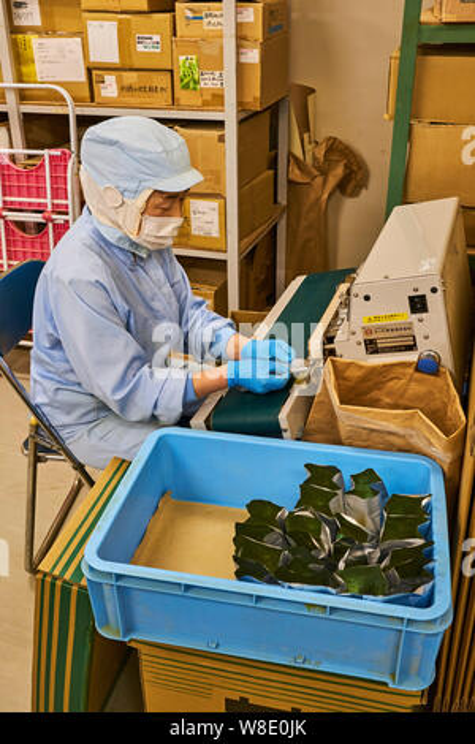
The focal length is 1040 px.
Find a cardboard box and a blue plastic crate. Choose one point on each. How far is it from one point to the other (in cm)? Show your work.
Cardboard box: at (254, 686), depth ≈ 201.1 cm
Blue plastic crate: at (250, 602), depth ≈ 184.0 cm
Difference in the image plane ≈ 20.0 cm
Depth difference = 201.1 - 184.0 = 17.1 cm
Distance = √(difference in the image plane² + depth difference²) = √(20.0² + 17.1²) = 26.3 cm
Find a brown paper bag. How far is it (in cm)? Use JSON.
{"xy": [390, 412], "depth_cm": 212.0}
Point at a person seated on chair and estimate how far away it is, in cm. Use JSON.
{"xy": [133, 304], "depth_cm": 267.9}
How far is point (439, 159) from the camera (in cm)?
277.7
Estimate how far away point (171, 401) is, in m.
2.52
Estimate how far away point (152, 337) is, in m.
2.77
